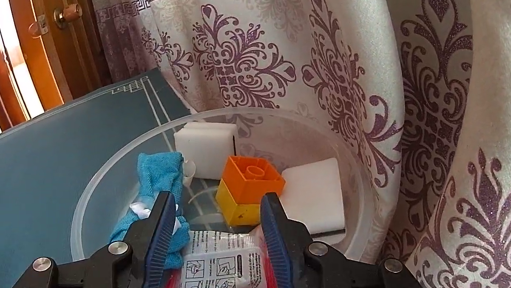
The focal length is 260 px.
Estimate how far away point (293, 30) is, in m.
0.202
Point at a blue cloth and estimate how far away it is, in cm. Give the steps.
Position in the image: (160, 171)
Opposite edges: (138, 179), (182, 180)
Size in the image = √((182 - 138)² + (180 - 179)²) = 44 px
Physical size ≈ 3.3 cm
Depth = focal length × physical size / size in the image = 260 × 3.3 / 44 = 19.5 cm
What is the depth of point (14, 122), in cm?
123.2
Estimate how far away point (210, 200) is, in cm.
21.4
